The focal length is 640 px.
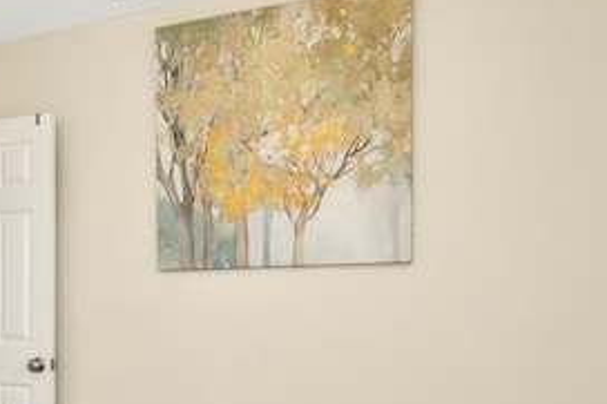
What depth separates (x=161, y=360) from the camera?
266cm

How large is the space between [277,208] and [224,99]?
52 centimetres

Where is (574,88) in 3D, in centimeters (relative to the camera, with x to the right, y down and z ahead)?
(89, -36, 248)

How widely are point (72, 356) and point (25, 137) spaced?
1.03 m

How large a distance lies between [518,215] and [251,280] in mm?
1001

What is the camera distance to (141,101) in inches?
112

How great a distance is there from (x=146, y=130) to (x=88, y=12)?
1.98 feet

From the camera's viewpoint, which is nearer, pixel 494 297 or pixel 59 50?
pixel 494 297

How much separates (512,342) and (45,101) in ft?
7.45

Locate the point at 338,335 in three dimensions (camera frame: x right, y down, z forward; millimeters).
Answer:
(125, 527, 2508)

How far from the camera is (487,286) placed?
2.43 meters

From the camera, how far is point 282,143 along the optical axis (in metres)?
2.63

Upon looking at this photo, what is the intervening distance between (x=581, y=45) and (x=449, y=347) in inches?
43.8

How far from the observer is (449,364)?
2.41 metres

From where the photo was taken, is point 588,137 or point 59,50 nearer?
point 588,137

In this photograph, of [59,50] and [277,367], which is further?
[59,50]

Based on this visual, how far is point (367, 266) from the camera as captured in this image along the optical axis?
99.3 inches

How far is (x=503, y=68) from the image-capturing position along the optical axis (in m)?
2.55

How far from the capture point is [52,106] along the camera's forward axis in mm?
2972

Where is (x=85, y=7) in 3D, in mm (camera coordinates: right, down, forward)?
(-978, -855, 2866)

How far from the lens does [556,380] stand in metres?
2.34
